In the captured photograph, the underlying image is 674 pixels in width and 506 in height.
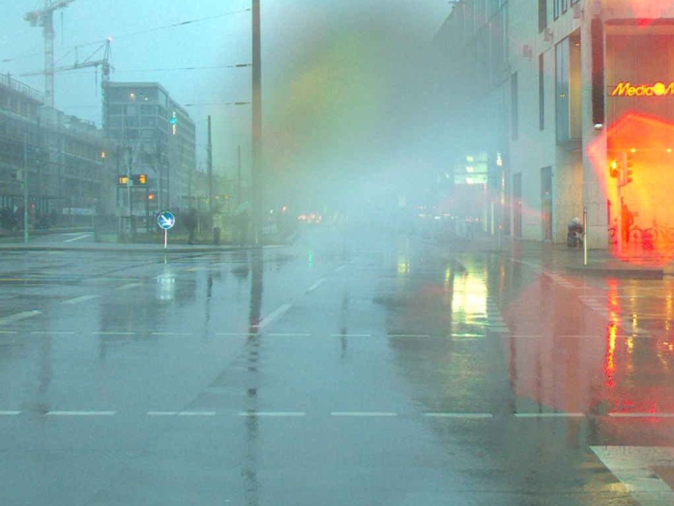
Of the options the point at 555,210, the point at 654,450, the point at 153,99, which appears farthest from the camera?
the point at 555,210

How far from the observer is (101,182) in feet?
128

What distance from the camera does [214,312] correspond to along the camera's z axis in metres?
39.8

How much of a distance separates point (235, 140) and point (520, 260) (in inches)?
862

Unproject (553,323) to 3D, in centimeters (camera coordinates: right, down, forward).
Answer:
(1044, 324, 5125)

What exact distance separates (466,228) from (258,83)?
52.9ft

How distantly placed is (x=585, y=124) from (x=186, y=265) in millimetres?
17997

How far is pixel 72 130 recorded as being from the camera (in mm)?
38694

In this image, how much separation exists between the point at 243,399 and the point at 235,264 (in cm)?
3138

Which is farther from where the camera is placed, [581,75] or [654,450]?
[581,75]

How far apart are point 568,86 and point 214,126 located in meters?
17.5

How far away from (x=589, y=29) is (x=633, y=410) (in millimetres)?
38699

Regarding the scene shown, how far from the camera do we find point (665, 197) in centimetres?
5067

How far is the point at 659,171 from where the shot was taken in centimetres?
5062

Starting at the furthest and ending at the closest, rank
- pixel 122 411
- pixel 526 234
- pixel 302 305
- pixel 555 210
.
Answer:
1. pixel 526 234
2. pixel 555 210
3. pixel 302 305
4. pixel 122 411

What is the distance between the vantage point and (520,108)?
55835 millimetres

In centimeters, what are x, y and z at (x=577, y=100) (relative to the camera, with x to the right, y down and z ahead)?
(1094, -660, 4797)

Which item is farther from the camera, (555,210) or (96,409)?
(555,210)

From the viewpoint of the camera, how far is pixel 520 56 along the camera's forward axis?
58.3m

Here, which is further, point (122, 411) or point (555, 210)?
point (555, 210)

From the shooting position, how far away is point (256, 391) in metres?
8.82

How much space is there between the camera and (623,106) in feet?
157

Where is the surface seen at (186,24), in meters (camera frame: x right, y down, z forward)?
(-5.46, -7.92, 38.99)
